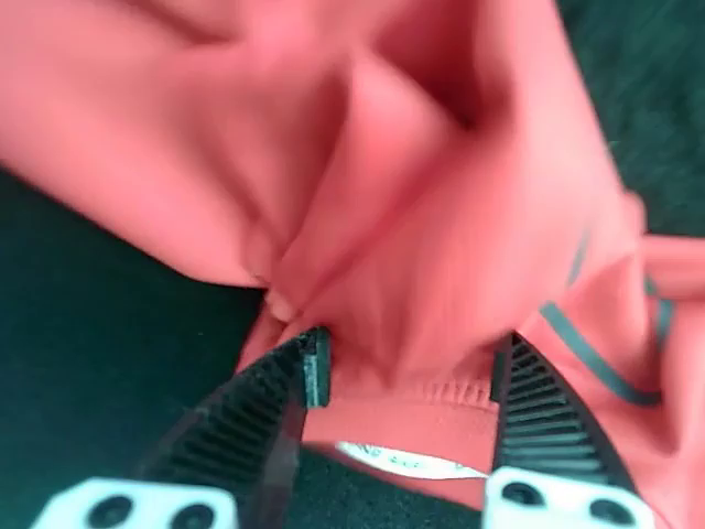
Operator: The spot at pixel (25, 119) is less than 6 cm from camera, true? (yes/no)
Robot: no
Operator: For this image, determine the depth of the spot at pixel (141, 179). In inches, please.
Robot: Its depth is about 5.3 in.
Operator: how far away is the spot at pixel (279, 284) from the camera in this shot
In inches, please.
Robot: Looks like 5.5 in.
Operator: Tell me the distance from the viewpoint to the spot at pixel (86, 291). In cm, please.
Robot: Approximately 15.3 cm.
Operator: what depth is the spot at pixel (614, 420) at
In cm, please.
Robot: I'd estimate 14.7 cm.
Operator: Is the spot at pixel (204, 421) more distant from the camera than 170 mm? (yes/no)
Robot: no
